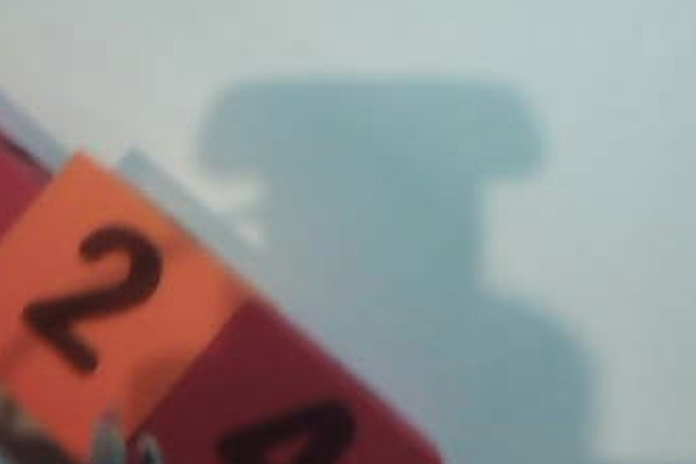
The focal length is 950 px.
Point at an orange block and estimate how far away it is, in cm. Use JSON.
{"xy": [97, 299], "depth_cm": 20.2}
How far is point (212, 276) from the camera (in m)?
0.199
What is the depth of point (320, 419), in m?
0.188
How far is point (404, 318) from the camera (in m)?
0.238
